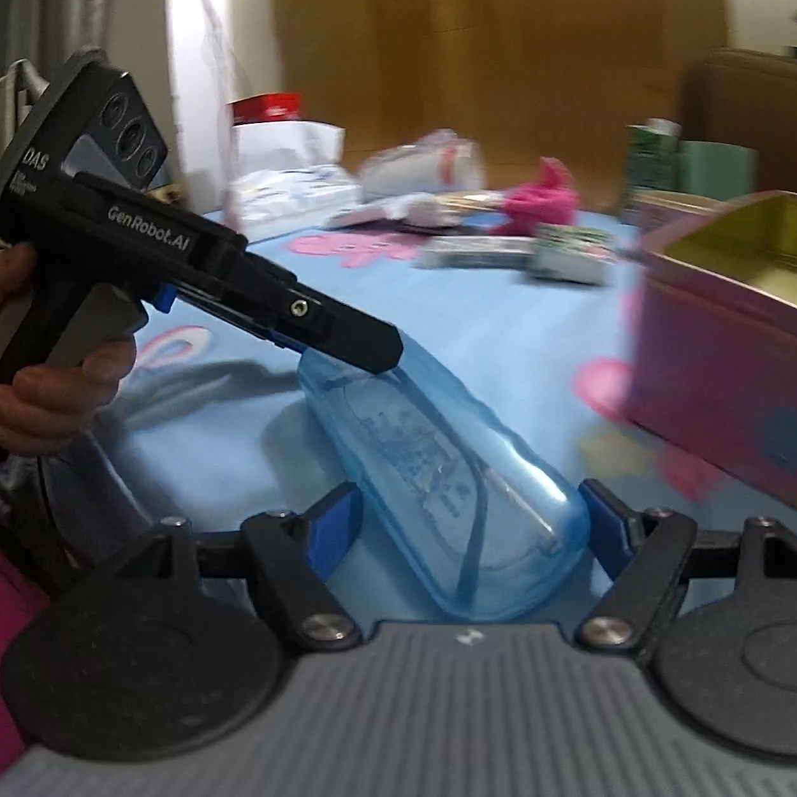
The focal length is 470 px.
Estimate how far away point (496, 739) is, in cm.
3.9
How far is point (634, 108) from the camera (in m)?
0.512
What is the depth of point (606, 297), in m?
0.290
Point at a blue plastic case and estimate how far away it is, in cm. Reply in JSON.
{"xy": [491, 527], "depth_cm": 11.3}
